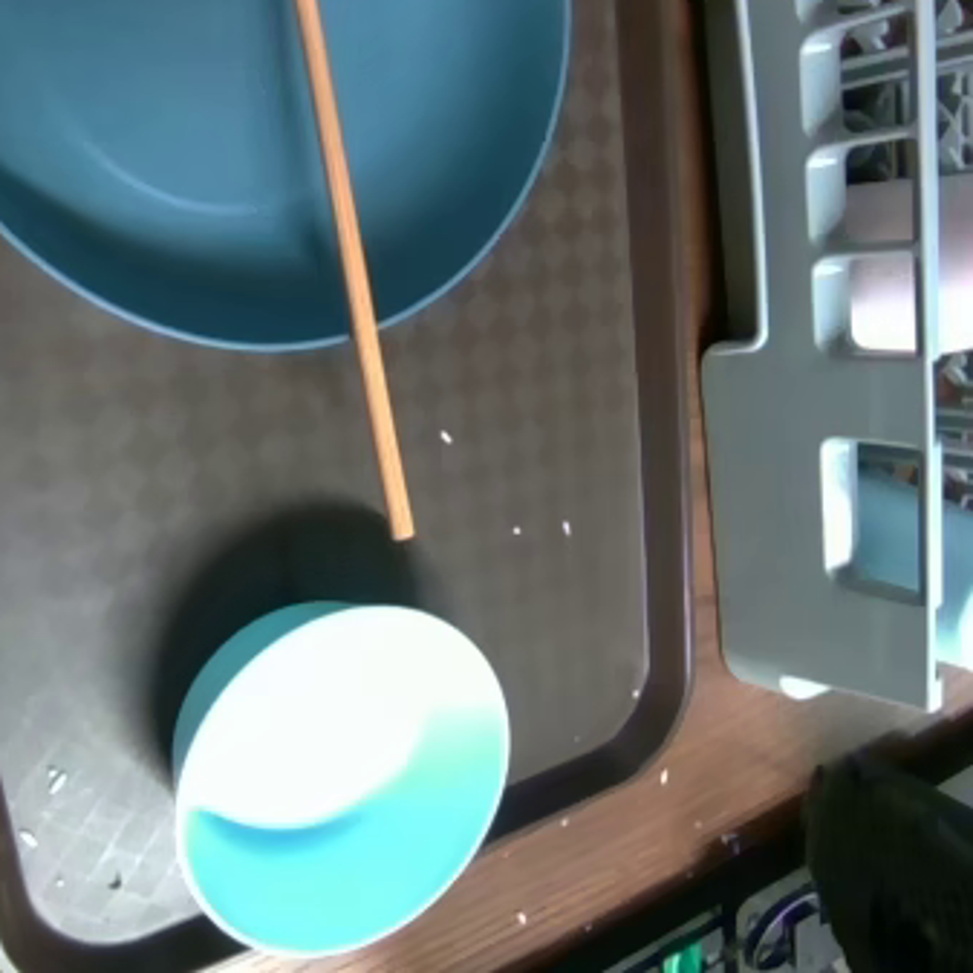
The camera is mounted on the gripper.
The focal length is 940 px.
Input: Looking at the image, how far left or right of the fingertips is the light blue cup @ (345,711)?
Output: Centering the tool tip on the light blue cup @ (345,711) calls for a sideways translation of 0.008 metres left.
Input: how much sideways and how much vertical for the gripper to target the dark blue plate @ (102,82)
Output: To aim the arm at the dark blue plate @ (102,82), jog it 0.078 metres left and 0.056 metres up.
Input: what's the forward distance to the dark blue plate @ (102,82) from the fingertips along the approach axis
Output: The approach-axis offset between the TCP and the dark blue plate @ (102,82) is 0.229 metres.
